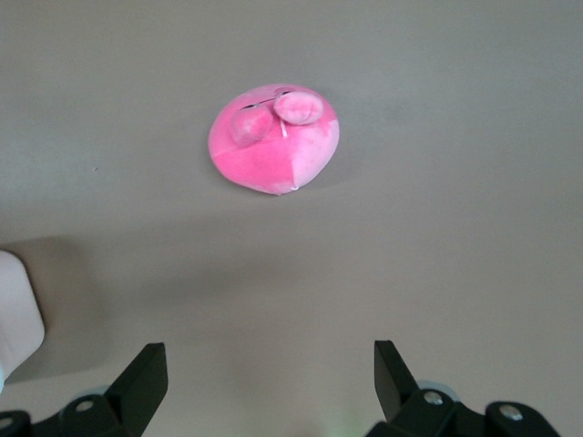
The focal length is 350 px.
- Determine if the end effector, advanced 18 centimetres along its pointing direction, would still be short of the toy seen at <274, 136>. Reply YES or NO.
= YES
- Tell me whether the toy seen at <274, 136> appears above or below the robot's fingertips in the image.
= above
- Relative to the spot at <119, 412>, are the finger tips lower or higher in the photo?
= higher
